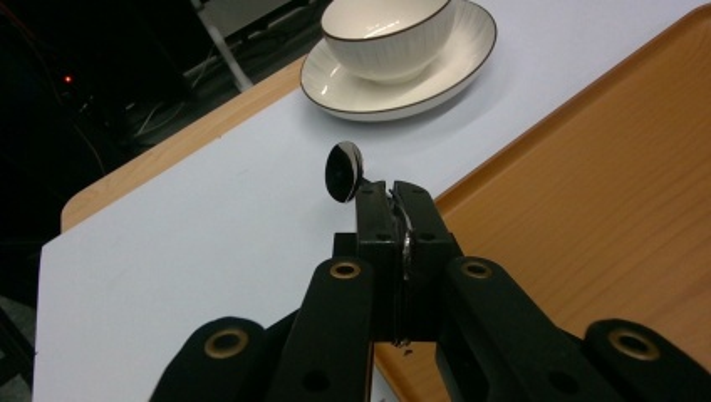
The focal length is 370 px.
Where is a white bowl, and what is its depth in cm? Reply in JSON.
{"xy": [386, 36], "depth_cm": 26.9}
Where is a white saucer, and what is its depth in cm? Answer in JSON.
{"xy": [354, 97], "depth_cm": 34.5}
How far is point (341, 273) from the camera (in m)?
0.077
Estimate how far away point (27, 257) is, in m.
1.107
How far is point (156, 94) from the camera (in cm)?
166.1
